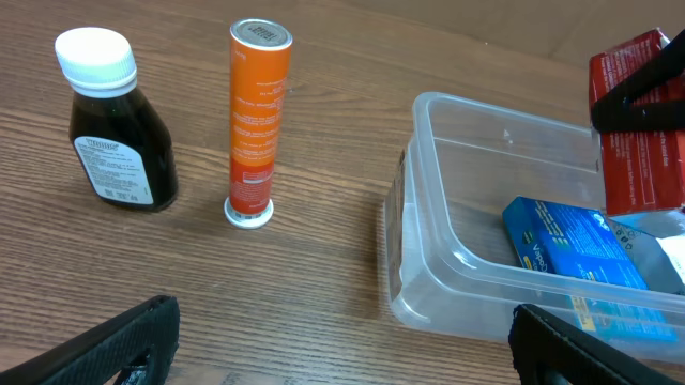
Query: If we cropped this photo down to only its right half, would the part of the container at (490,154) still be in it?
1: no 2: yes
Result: 2
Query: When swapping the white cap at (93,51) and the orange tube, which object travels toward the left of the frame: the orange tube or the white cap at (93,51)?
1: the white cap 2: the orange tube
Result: 2
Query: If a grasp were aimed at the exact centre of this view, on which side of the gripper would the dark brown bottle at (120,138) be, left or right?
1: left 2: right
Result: 1
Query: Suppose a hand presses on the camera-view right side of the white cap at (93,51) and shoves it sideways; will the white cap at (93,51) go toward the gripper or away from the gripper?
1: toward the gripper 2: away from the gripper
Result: 2
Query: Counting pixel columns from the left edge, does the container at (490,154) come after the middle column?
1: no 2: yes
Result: 2
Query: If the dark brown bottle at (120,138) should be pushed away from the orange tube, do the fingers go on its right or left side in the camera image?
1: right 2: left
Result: 1
